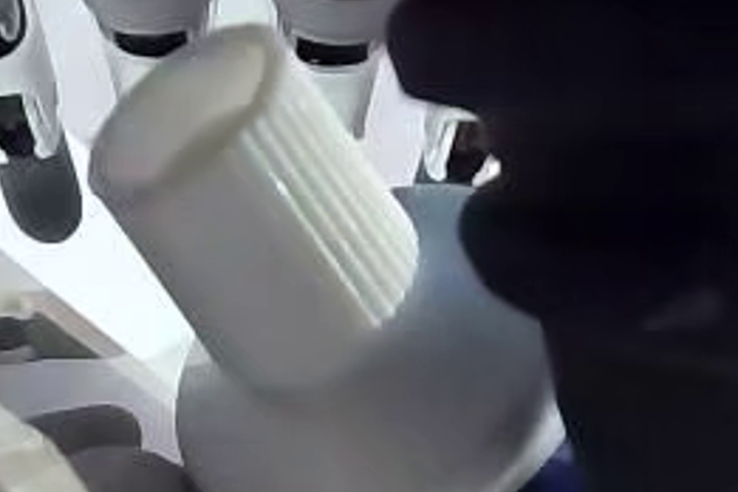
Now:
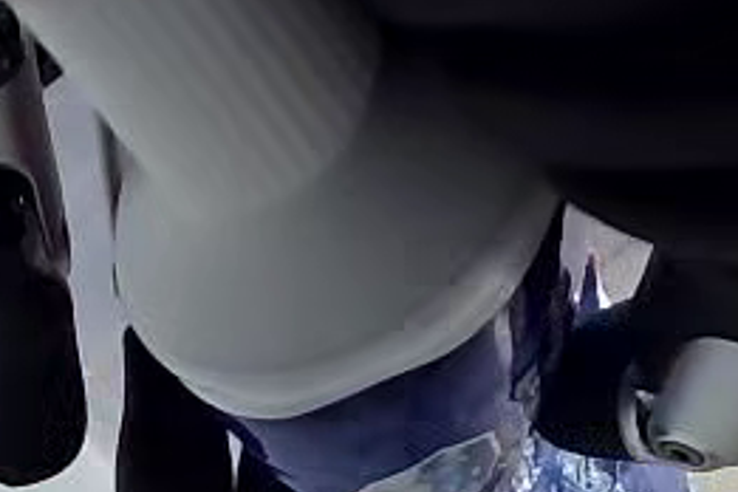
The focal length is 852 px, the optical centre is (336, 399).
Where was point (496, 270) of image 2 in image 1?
moved
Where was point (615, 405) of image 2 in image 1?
on the gripper
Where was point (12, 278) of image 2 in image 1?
moved
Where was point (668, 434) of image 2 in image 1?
on the gripper
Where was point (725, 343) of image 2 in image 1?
on the gripper
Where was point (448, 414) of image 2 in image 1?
on the gripper
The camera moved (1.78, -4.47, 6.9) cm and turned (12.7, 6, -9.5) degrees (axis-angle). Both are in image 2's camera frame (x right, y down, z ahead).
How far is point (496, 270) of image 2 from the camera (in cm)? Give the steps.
Same point in image 1: it moved, so can't triangulate
Depth by eye: about 6.7 cm
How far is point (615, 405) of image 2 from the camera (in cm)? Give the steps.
Same point in image 1: it moves with the camera, so can't triangulate
Depth by eye: about 10.4 cm
